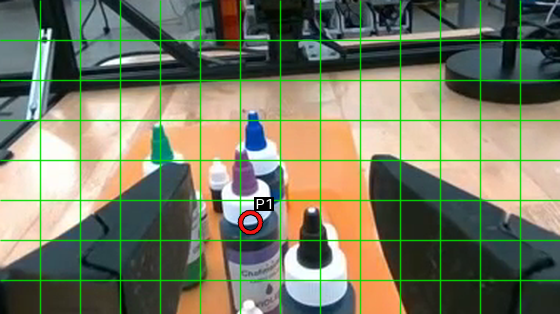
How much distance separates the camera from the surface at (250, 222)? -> 25.9 centimeters.
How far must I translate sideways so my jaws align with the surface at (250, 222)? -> 0.4 centimeters to the left.
